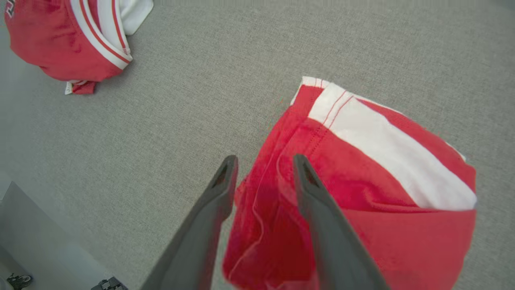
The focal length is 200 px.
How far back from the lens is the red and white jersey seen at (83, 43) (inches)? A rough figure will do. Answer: 8 inches.
